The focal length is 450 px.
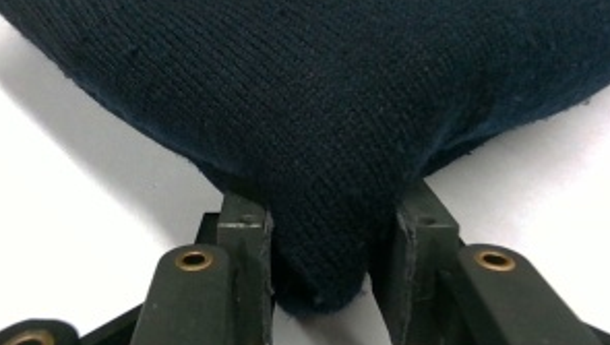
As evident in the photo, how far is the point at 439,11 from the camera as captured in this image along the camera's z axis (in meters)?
0.089

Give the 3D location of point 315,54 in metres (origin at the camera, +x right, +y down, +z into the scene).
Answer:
(0.002, -0.022, 0.084)

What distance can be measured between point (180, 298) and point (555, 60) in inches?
3.40

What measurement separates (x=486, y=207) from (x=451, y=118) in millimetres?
52

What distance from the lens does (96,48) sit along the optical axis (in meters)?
0.088

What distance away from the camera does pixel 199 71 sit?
0.084 metres

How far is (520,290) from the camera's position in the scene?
63 millimetres

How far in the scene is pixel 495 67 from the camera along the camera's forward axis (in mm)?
88

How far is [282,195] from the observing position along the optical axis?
7.8cm

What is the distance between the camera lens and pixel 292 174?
78 mm

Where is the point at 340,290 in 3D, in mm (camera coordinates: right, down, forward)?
(6, 21, 80)

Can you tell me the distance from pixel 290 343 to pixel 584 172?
99 millimetres

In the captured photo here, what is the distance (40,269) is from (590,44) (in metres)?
0.138

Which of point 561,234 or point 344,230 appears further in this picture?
point 561,234

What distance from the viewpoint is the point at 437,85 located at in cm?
8.3

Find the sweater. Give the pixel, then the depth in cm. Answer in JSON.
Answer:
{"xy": [319, 67], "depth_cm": 8.3}

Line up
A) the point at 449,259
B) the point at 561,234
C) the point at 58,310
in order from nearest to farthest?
1. the point at 449,259
2. the point at 58,310
3. the point at 561,234

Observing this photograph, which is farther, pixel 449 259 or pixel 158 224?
pixel 158 224
